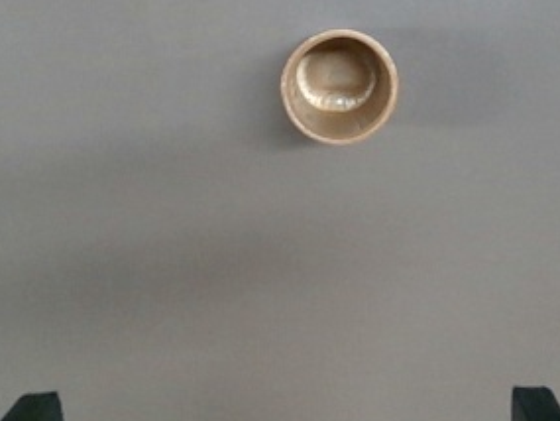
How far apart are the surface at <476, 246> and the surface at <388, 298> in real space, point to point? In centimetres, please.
9.2 cm

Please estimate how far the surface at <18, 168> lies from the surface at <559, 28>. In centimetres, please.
48.4 cm

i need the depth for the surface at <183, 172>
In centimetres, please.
67.5 cm

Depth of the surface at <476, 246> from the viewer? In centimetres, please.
67.4 cm

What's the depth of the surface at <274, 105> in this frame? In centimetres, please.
65.4 cm

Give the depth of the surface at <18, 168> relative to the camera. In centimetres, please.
68.5 cm

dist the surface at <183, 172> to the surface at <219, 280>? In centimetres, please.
10.3 cm

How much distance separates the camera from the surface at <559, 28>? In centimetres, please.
61.9 cm

